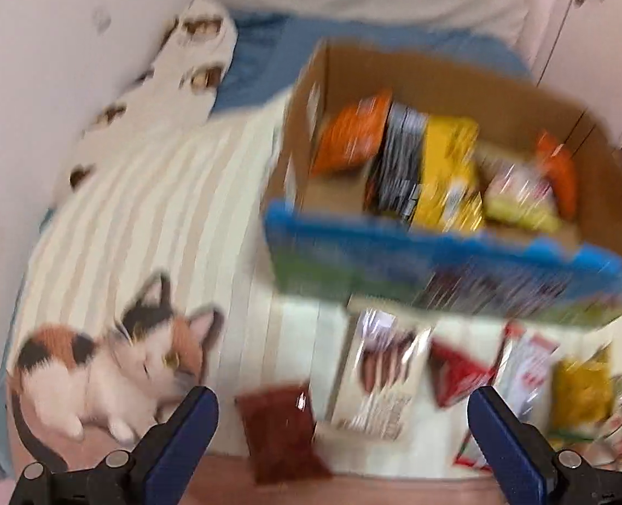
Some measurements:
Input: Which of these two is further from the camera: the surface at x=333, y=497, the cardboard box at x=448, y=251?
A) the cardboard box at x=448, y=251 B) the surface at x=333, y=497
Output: B
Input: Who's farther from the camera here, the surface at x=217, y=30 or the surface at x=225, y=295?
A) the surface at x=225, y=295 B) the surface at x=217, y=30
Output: B
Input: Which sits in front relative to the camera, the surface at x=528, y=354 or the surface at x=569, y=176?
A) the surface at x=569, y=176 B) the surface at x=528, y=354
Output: B
